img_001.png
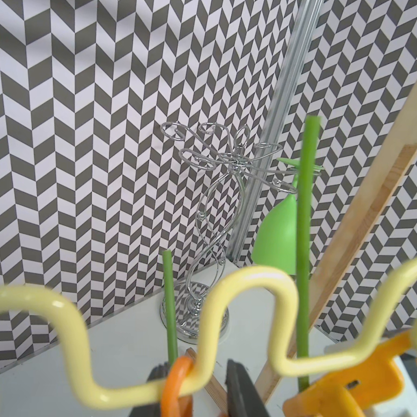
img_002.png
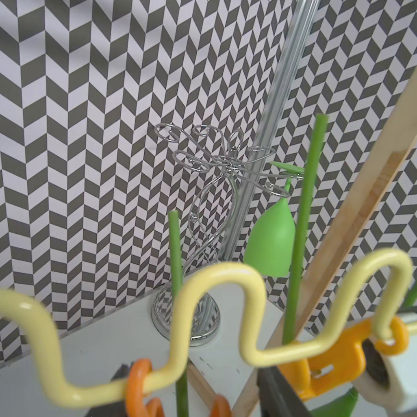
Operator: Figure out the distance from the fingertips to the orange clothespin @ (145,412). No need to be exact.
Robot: About 1 in
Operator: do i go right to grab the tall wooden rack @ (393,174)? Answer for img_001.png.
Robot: Yes
